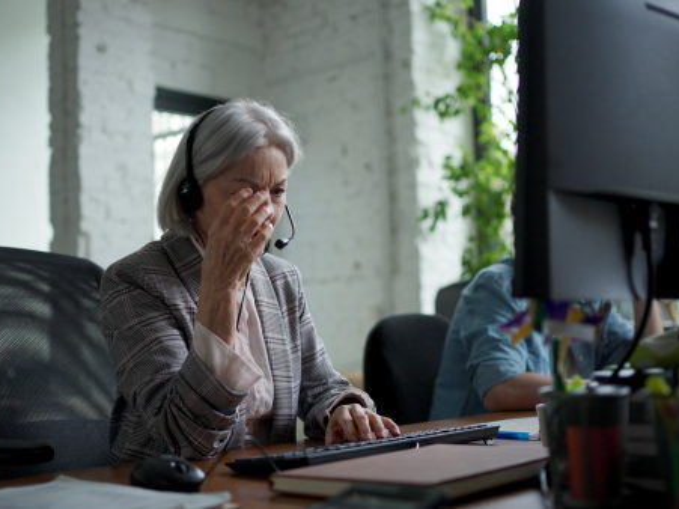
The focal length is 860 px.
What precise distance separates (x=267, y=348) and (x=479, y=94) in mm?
2233

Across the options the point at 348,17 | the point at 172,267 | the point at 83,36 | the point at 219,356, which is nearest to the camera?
the point at 219,356

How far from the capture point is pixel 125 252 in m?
3.38

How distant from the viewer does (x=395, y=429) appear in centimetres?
123

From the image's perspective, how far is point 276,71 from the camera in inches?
172

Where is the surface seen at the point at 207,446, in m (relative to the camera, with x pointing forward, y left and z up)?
(1.12, 0.17, -0.25)

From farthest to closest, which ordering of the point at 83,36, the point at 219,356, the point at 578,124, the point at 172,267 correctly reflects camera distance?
the point at 83,36
the point at 172,267
the point at 219,356
the point at 578,124

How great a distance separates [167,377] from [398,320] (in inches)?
30.9

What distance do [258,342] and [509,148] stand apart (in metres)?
2.22

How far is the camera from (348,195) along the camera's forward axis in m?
4.05

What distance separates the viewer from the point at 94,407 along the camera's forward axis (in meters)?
1.51

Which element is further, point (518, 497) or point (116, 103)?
point (116, 103)

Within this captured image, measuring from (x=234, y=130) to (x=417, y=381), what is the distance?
0.75 m

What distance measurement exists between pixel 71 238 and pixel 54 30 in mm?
848

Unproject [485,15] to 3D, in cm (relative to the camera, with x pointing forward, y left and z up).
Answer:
(394, -66, 108)

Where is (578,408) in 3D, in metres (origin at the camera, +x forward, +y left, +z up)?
(0.66, -0.18, -0.12)

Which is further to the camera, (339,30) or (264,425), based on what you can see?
(339,30)

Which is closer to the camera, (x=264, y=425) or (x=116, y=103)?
(x=264, y=425)

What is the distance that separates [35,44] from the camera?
3.67 meters

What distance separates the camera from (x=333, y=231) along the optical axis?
413 centimetres

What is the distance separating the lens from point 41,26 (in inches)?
145

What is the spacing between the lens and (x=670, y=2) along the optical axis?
851mm

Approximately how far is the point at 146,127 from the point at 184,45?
2.29 ft
